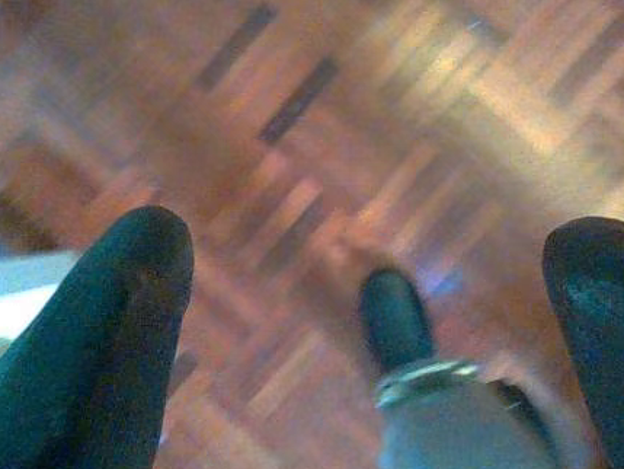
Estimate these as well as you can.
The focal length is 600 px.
Pixel <201, 385> appears at a camera distance of 0.703m.
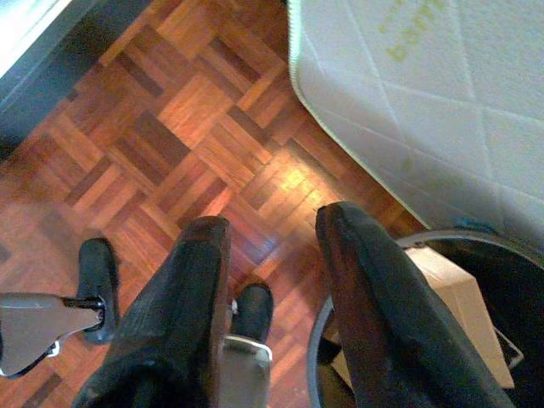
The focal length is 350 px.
Pixel <99, 173> appears at a camera distance of 0.678m.
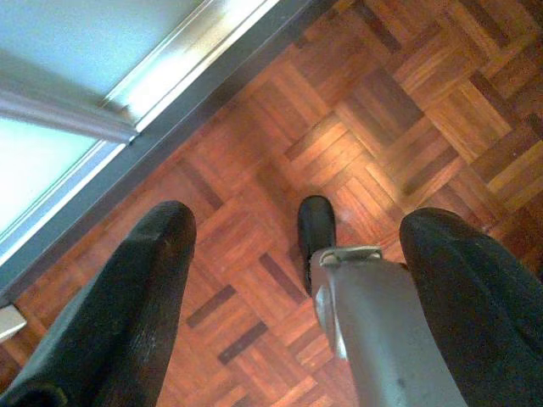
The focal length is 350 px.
Pixel <281, 154> appears at a camera distance of 0.654m.
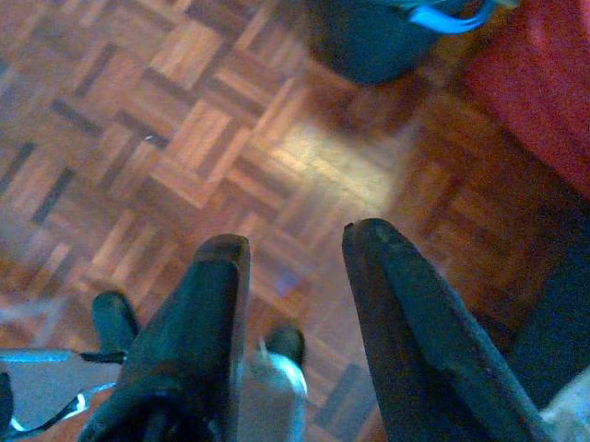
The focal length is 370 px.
Pixel <383, 98> appears at a camera distance of 0.691m.
